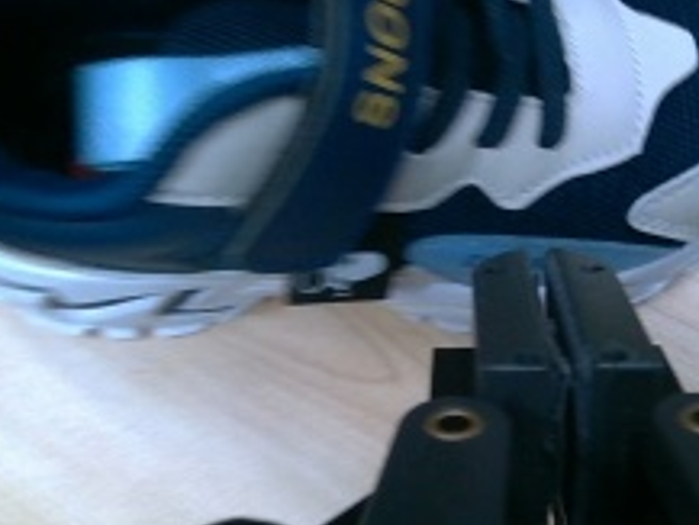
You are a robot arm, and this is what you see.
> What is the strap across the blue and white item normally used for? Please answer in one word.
Fastening
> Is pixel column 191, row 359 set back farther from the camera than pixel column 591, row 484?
Yes
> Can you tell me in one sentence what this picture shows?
A black gripper is in front of a navy blue and white sneaker resting on a light wood-grain surface.
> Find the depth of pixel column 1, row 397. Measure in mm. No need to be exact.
208 millimeters
